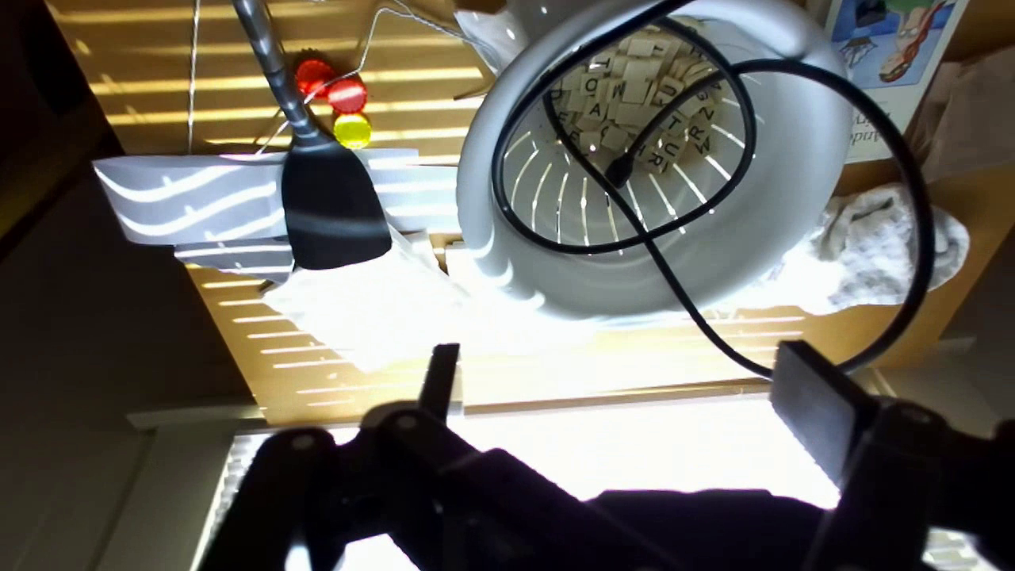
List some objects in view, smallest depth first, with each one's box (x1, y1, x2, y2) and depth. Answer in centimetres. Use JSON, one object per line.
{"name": "white bowl", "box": [458, 0, 852, 319], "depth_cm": 39.4}
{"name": "red bottle cap", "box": [295, 59, 337, 99], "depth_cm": 46.9}
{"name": "red bottle cap", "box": [327, 76, 367, 114], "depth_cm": 48.0}
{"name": "yellow bottle cap", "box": [333, 113, 372, 149], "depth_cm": 50.1}
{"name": "black spatula", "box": [233, 0, 392, 270], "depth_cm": 52.5}
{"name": "white cloth", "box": [722, 183, 969, 315], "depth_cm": 58.5}
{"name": "white cloth", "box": [263, 228, 591, 372], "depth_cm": 62.9}

